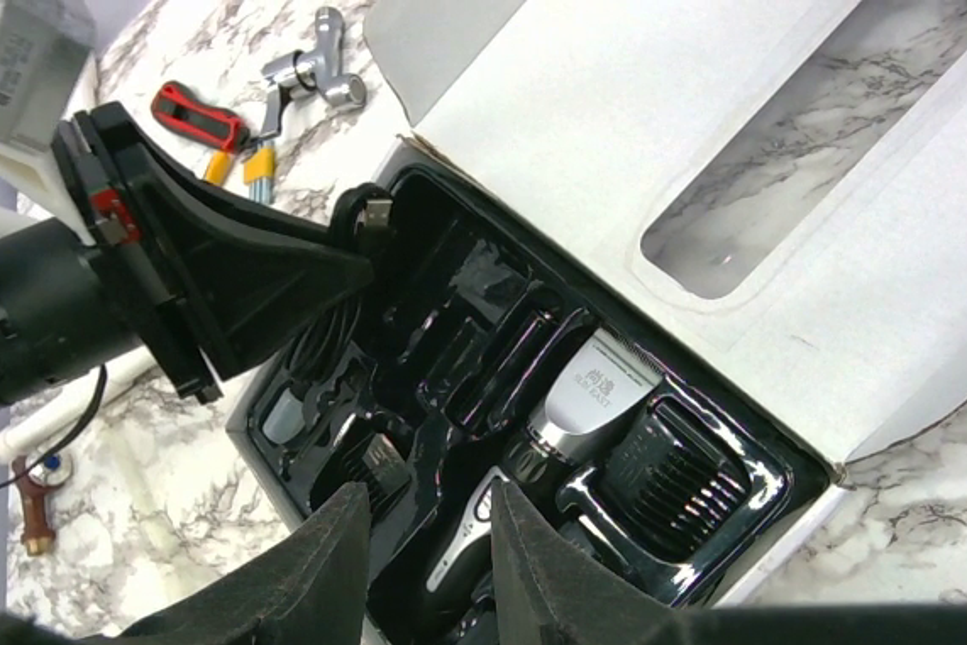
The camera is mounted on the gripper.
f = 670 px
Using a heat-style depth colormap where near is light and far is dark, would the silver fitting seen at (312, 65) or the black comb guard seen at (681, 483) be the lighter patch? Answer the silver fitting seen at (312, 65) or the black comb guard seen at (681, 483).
the black comb guard
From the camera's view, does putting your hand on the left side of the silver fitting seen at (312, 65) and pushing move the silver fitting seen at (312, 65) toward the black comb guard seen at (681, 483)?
yes
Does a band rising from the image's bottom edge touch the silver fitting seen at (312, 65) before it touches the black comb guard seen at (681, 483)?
no
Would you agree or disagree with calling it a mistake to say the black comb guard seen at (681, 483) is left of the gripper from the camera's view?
agree
